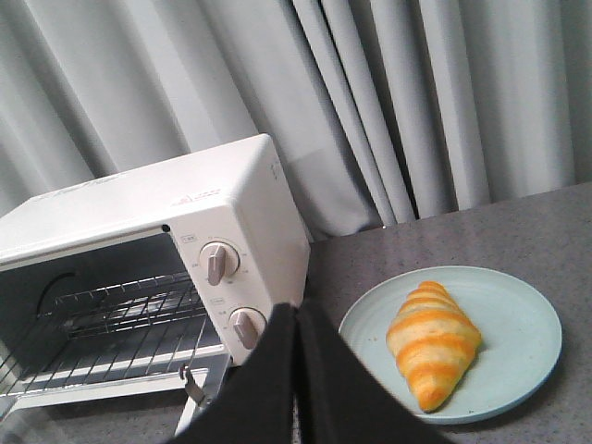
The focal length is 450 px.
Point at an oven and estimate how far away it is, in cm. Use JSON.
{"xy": [260, 213], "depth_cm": 44.3}
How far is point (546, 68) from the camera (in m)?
0.58
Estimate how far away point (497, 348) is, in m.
0.41
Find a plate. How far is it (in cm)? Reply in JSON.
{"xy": [518, 324], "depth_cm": 42.6}
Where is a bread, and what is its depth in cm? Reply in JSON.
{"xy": [434, 341], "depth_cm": 39.0}
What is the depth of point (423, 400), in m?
0.37
